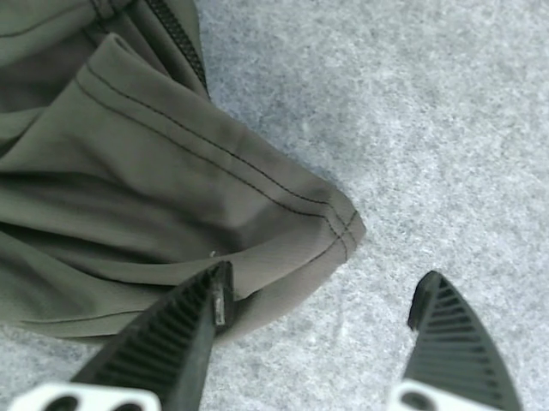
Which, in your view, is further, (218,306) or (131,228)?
(131,228)

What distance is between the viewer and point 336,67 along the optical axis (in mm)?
171

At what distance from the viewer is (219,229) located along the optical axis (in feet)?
0.51

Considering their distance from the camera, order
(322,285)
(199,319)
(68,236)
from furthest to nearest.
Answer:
(322,285) > (68,236) > (199,319)

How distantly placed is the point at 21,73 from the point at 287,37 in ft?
0.35

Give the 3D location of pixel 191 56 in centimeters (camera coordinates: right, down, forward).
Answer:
(-3.1, -5.9, 15.9)

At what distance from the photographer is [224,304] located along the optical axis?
11.4 cm

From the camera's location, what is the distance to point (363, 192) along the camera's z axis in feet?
0.57

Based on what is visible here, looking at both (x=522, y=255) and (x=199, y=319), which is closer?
(x=199, y=319)

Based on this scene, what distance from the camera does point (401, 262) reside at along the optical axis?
17.7 centimetres

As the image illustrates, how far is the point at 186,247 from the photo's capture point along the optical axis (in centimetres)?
15.6

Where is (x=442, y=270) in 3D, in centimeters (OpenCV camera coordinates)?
(7.9, 3.1, 17.8)

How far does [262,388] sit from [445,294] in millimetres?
106

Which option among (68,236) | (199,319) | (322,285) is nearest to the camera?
(199,319)

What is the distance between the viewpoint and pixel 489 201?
0.18m

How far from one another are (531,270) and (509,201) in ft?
0.11

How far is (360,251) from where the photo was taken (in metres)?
0.18

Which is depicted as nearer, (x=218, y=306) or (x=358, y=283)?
(x=218, y=306)

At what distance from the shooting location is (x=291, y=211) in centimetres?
16.1

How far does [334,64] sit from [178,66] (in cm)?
6.7

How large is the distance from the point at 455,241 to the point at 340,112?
0.258ft

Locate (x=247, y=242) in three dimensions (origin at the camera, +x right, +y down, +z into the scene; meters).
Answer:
(-0.008, 0.017, 0.157)

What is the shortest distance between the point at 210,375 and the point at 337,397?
0.191ft
